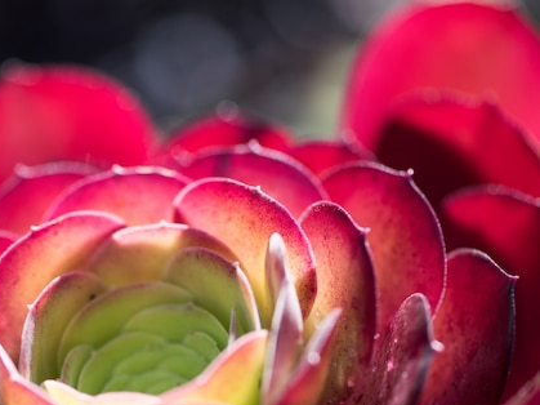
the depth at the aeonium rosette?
26.5 centimetres
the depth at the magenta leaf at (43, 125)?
31.8 centimetres
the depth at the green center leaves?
26.9 centimetres
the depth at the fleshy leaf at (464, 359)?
24.9 centimetres
